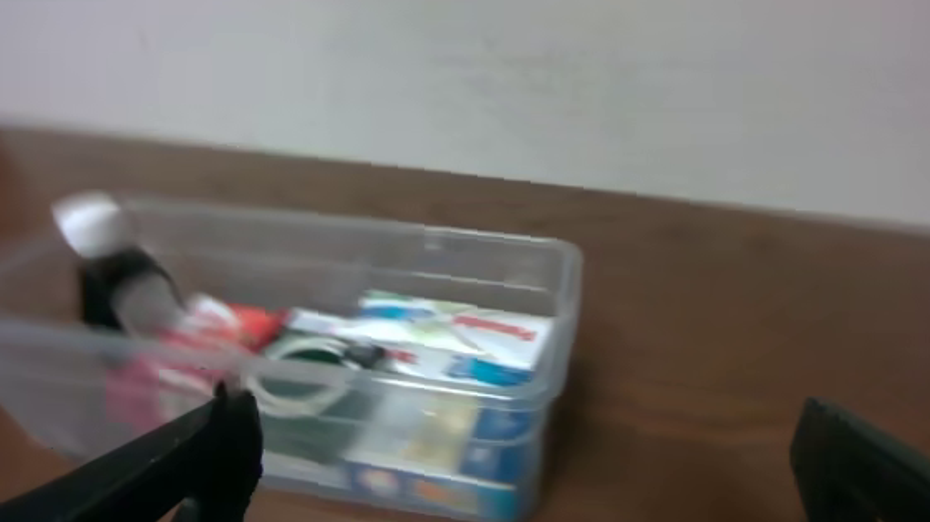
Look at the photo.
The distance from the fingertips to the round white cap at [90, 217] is 33.0 cm.
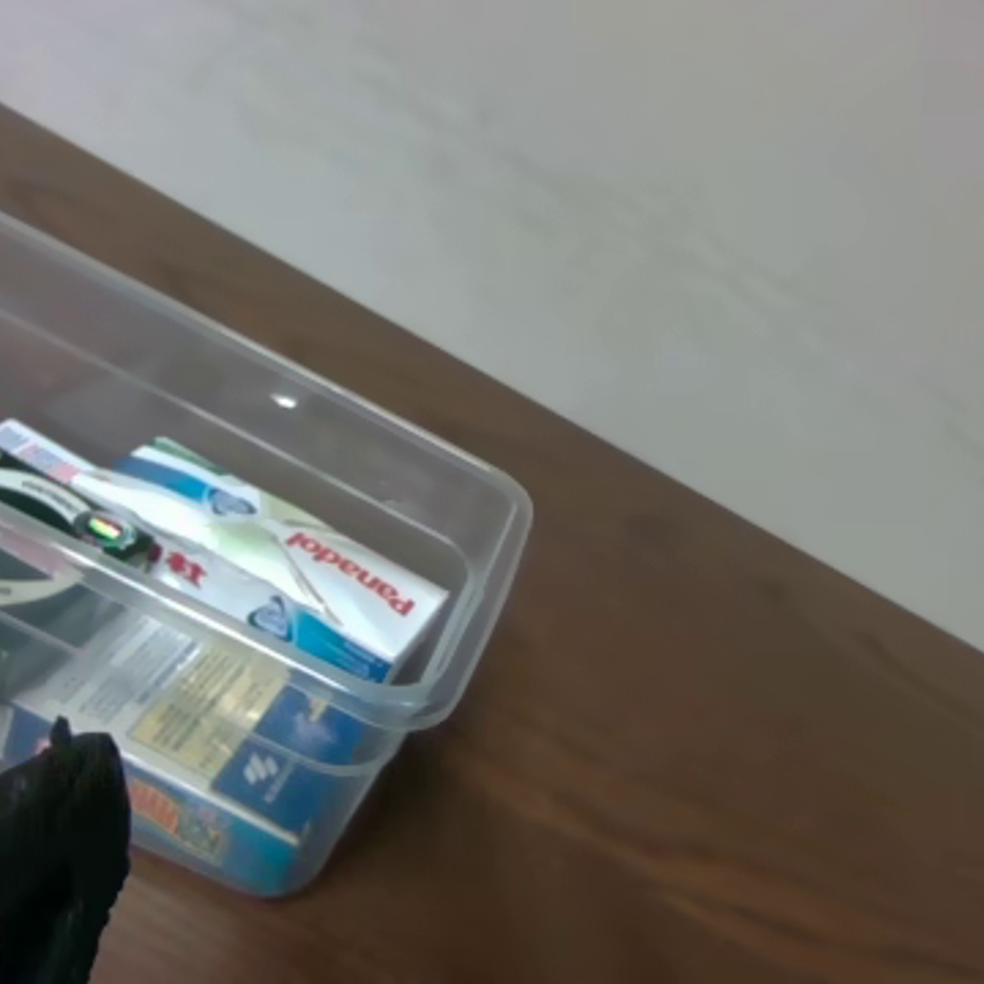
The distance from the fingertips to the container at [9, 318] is 32.6 cm.
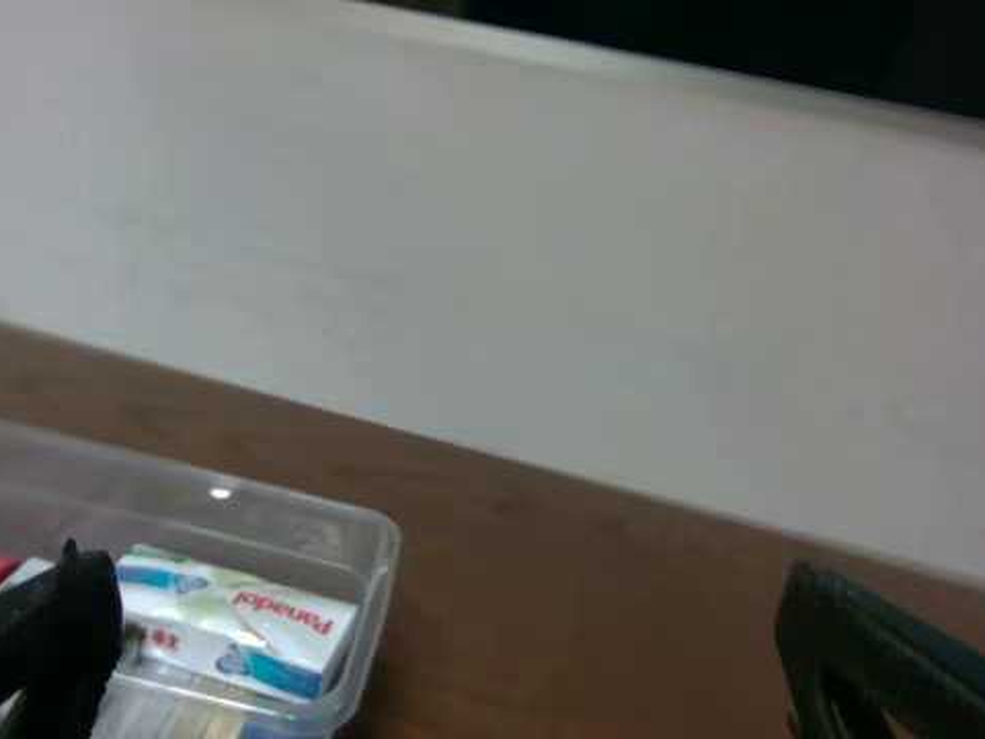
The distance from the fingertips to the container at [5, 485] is 35.3 cm.
